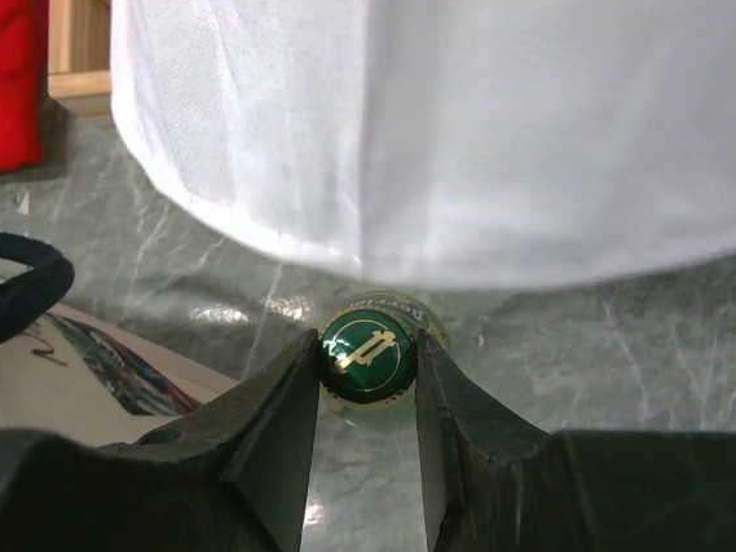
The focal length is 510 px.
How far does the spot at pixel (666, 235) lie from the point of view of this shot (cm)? 6.2 centimetres
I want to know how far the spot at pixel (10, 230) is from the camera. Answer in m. 0.404 metres
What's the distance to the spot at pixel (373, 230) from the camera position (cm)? 6.4 centimetres
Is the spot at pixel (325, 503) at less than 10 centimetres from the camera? yep
